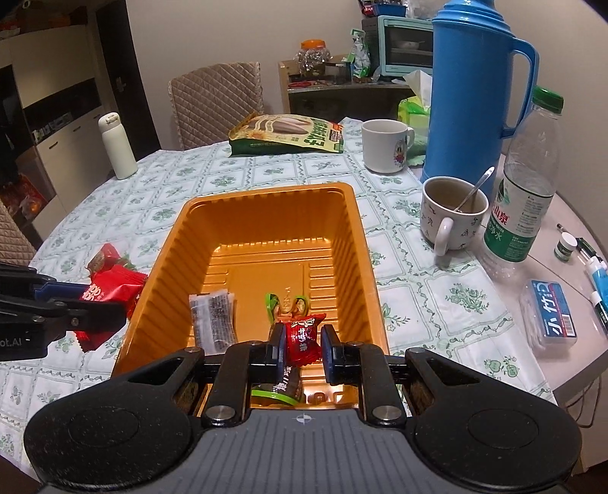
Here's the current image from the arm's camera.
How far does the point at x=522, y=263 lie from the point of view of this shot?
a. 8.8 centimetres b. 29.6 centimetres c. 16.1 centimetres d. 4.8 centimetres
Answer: b. 29.6 centimetres
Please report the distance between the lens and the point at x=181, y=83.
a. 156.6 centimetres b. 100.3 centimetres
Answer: b. 100.3 centimetres
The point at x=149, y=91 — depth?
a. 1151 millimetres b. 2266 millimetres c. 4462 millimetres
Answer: a. 1151 millimetres
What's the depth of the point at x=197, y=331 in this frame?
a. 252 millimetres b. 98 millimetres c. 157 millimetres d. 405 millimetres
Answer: a. 252 millimetres
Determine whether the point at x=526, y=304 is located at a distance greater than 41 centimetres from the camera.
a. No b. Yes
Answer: a. No
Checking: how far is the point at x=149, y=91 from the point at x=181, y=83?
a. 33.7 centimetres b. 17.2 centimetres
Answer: a. 33.7 centimetres
